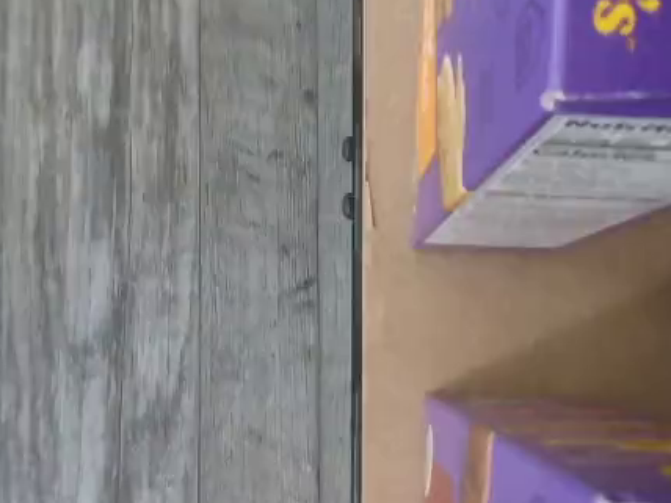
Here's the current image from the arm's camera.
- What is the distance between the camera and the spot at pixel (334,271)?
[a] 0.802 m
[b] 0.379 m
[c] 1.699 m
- [b] 0.379 m
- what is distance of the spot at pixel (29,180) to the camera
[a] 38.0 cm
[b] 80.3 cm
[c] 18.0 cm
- [a] 38.0 cm
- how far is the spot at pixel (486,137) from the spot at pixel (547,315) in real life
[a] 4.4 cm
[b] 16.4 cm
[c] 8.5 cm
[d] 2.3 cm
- [b] 16.4 cm
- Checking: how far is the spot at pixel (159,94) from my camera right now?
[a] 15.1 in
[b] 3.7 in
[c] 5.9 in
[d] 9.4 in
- [a] 15.1 in
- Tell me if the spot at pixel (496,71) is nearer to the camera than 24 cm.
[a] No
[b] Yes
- [b] Yes
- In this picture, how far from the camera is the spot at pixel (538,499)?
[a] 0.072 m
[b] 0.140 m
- [b] 0.140 m
